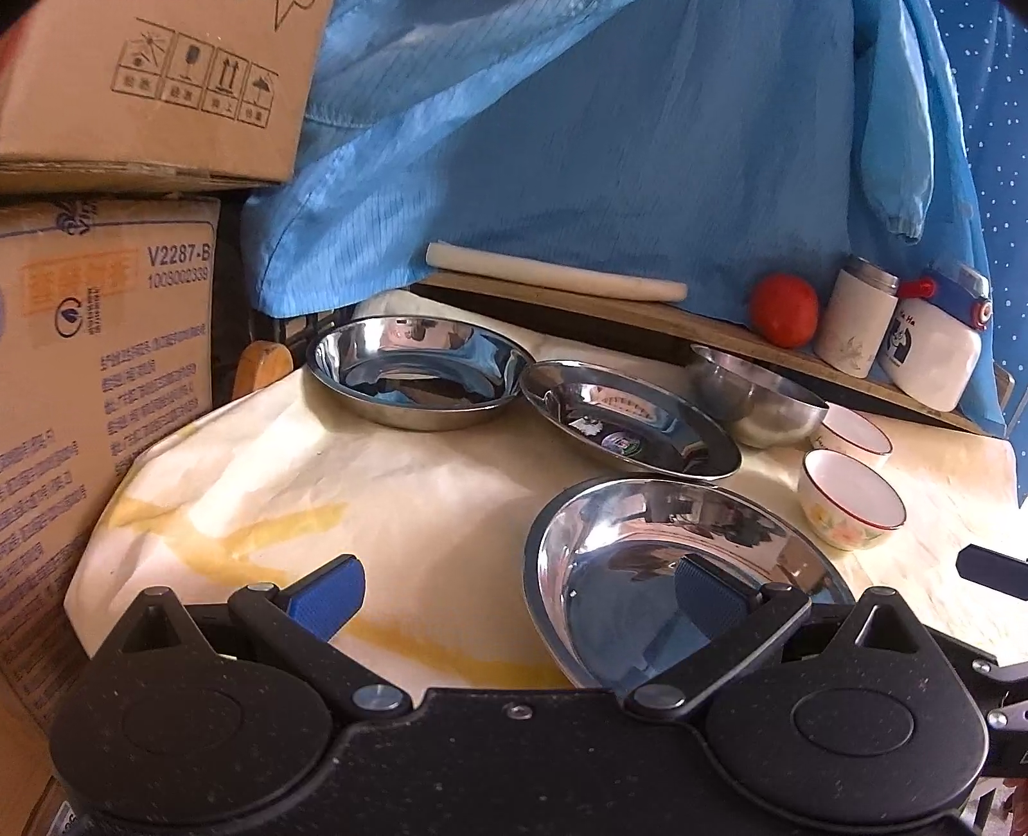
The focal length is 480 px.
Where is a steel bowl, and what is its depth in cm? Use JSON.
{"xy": [408, 373], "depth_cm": 34.9}
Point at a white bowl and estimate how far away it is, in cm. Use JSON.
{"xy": [861, 521], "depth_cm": 23.2}
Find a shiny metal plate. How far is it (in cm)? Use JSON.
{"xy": [619, 602], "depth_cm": 20.1}
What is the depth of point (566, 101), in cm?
34.6
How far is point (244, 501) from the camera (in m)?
0.192
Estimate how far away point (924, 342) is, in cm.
34.2
